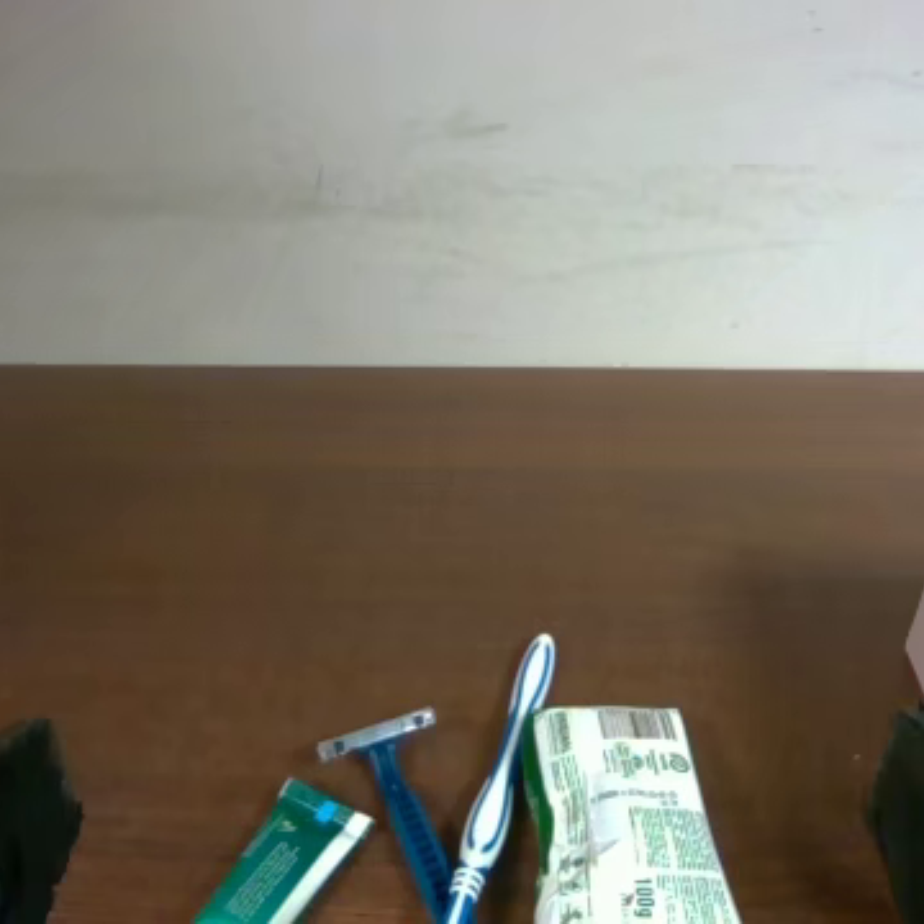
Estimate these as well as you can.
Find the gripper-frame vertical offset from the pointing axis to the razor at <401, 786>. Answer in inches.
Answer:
It's 6.3 in down.
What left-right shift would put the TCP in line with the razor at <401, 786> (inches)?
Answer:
1.1 in left, approximately.
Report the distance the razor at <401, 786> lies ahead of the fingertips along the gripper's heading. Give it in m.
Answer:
Still 0.142 m.
